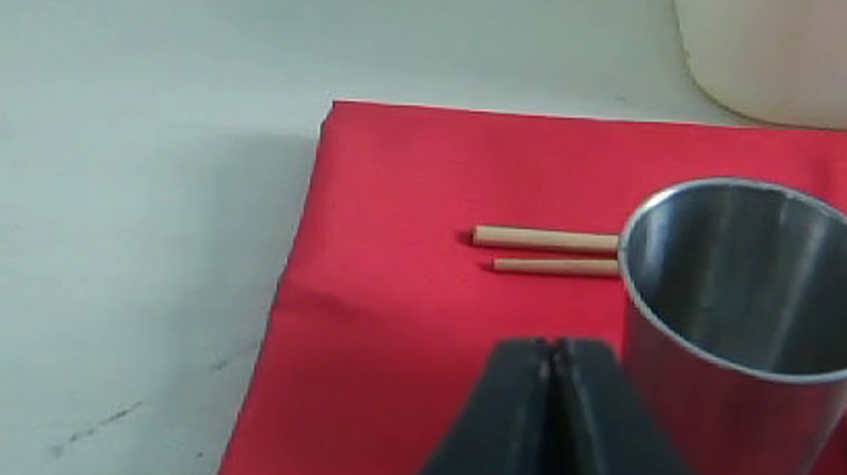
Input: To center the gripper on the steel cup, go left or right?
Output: Right.
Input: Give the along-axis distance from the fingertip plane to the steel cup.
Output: 17.8 centimetres.
